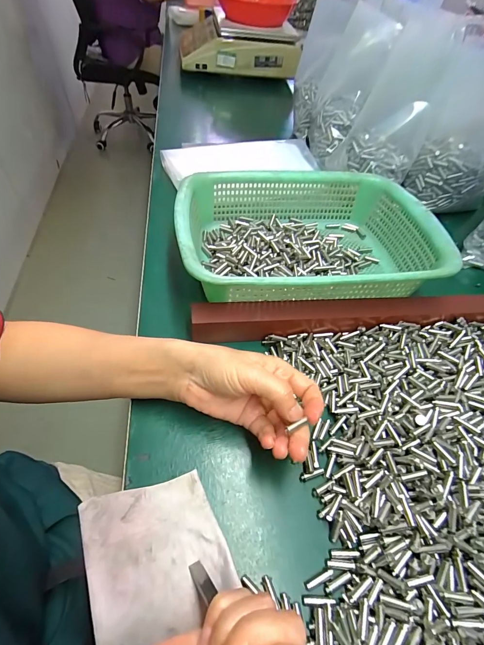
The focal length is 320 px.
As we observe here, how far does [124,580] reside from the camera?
8.21 inches

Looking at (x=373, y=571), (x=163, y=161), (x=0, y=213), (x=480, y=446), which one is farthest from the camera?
(x=0, y=213)

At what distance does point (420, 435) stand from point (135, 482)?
0.237 metres

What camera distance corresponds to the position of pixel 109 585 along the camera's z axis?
0.676ft

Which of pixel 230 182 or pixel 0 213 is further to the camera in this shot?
pixel 0 213

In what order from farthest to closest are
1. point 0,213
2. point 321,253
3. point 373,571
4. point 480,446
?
point 0,213 > point 321,253 > point 480,446 > point 373,571

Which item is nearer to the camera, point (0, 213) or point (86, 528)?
point (86, 528)

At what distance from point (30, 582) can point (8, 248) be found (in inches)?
65.99

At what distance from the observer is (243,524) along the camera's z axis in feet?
0.783

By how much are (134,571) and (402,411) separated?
250 mm

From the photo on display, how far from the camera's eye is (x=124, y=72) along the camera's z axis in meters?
1.839

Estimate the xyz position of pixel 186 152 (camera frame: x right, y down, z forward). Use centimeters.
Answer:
(-9.7, -29.3, 55.0)

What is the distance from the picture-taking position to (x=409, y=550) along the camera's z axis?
224 mm

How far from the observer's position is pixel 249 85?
0.911m

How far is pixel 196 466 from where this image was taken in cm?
26.1

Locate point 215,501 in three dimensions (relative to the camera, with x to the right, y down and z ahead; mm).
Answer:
(-21, 140, 247)

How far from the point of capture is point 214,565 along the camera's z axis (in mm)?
219

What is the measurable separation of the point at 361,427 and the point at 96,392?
237 millimetres

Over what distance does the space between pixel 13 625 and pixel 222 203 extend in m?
0.448

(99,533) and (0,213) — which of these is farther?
(0,213)

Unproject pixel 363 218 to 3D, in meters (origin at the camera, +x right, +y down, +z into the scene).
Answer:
(0.180, -0.153, 0.474)

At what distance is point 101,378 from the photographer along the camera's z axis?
0.270 m

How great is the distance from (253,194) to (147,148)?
2.267 metres
